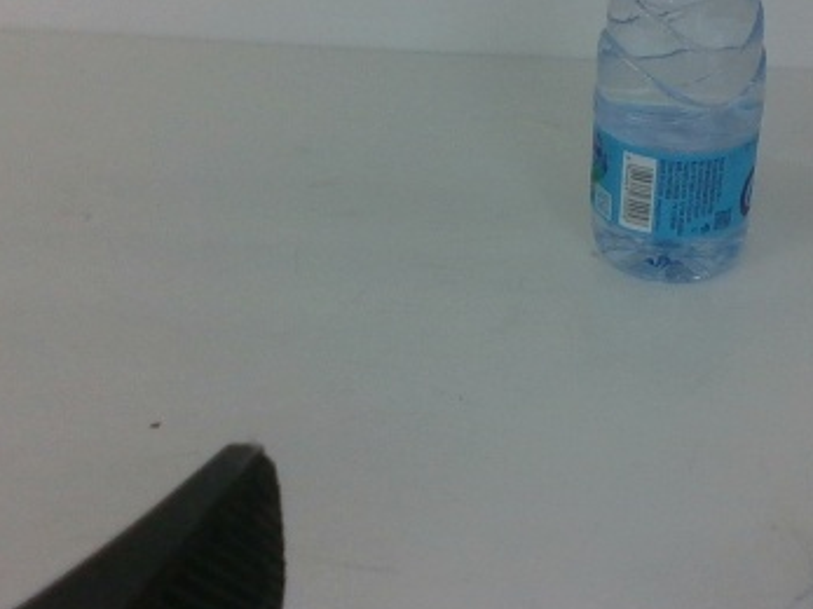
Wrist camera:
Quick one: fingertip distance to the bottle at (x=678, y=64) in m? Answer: 0.280
